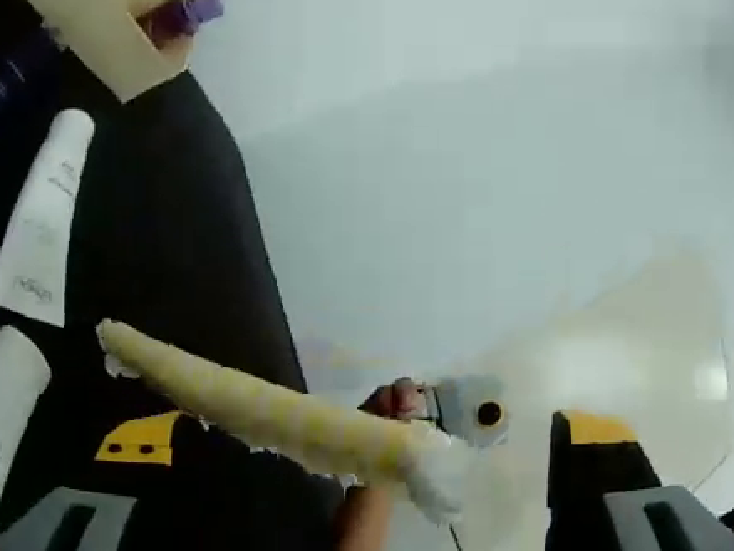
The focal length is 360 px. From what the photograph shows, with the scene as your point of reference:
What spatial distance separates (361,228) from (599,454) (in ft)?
1.782

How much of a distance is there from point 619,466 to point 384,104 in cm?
68.1

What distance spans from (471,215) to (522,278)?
0.142m

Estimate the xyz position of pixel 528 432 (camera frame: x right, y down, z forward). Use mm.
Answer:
(295, 291, 556)

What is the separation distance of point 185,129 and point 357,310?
1.246ft

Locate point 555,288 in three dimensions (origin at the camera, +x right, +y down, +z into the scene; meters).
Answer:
(0.336, 0.027, 0.570)

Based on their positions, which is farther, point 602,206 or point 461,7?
point 602,206

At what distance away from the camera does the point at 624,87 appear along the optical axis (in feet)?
2.013

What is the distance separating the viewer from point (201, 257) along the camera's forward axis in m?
0.311

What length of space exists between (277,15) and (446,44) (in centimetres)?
33.4

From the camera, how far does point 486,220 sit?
0.589 m

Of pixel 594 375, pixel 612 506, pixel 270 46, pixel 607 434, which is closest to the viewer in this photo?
pixel 612 506

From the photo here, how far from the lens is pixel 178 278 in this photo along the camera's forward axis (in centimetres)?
25.2

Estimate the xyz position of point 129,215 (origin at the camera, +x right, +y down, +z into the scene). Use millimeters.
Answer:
(-163, -40, 202)

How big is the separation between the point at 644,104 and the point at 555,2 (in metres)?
0.367

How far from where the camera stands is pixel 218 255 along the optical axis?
1.179 ft

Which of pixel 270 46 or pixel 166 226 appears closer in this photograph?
pixel 166 226

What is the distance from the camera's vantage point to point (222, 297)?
0.331 metres

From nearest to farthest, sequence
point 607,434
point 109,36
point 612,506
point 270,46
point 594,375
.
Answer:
point 612,506
point 607,434
point 109,36
point 270,46
point 594,375

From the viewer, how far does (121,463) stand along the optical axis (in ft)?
0.216

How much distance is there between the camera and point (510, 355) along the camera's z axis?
22.47 inches

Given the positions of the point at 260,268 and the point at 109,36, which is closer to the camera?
the point at 109,36

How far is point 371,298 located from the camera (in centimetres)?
58.4
